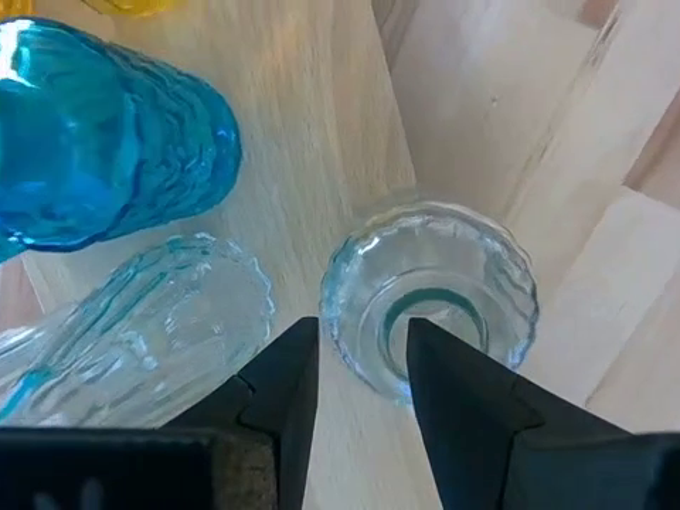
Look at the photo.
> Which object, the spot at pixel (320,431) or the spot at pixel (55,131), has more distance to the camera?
the spot at pixel (320,431)
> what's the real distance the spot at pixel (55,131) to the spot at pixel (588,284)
23.9 cm
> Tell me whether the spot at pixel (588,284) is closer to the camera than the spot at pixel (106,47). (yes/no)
no
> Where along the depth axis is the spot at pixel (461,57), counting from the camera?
22.3 cm
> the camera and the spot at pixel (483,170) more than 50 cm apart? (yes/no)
no
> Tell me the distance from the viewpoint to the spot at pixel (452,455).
7.9 cm
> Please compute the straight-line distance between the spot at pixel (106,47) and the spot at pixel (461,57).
16.2 cm
